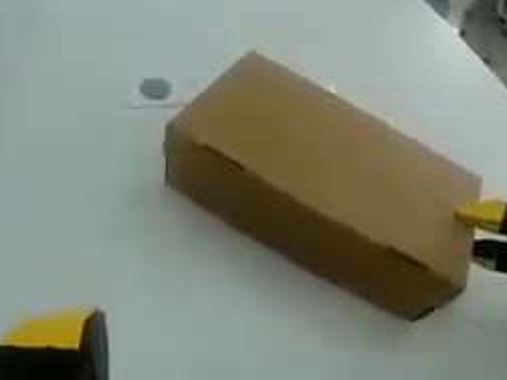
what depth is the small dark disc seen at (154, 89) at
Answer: Roughly 50.8 cm
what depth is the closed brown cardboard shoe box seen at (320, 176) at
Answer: Roughly 37.7 cm
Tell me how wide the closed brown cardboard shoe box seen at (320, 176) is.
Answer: Roughly 17.3 cm
